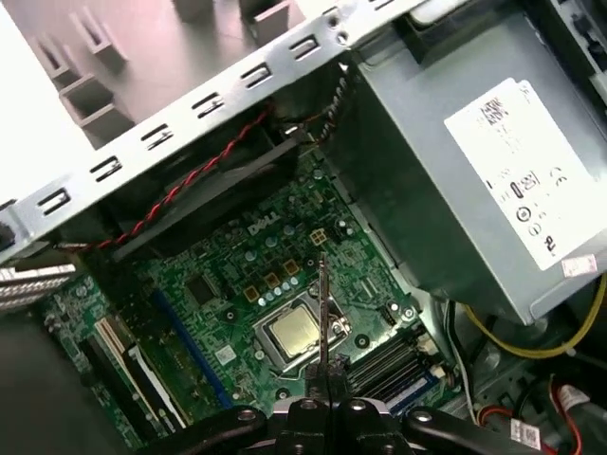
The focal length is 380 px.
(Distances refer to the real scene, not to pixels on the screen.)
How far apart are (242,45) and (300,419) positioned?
0.973 ft

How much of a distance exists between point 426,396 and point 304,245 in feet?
0.511

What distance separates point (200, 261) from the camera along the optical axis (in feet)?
0.964

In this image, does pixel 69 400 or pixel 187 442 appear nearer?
pixel 187 442

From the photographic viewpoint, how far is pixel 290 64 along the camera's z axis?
5.69 inches

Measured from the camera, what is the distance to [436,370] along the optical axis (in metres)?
0.280

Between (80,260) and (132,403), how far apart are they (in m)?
0.128

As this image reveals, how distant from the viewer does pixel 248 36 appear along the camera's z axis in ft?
1.019

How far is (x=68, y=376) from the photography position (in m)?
0.276

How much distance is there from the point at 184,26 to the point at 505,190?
0.919ft

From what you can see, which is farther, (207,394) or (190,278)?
(190,278)

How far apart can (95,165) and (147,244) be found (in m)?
0.037

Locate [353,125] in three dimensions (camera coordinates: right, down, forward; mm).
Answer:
(28, -59, 207)

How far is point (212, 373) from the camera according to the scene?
287 mm

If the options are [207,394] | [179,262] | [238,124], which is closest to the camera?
[238,124]

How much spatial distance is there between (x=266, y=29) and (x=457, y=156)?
7.90 inches

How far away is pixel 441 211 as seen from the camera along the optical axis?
0.171 metres

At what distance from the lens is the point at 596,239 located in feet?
0.536

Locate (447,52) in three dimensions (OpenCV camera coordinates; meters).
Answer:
(0.063, -0.078, 0.162)

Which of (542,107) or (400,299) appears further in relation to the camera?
(400,299)

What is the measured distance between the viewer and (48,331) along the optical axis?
28.4cm

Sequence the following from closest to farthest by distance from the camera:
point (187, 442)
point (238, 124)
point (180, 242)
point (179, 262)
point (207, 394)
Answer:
point (187, 442) → point (238, 124) → point (180, 242) → point (207, 394) → point (179, 262)

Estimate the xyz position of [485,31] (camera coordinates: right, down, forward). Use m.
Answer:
(0.081, -0.089, 0.164)
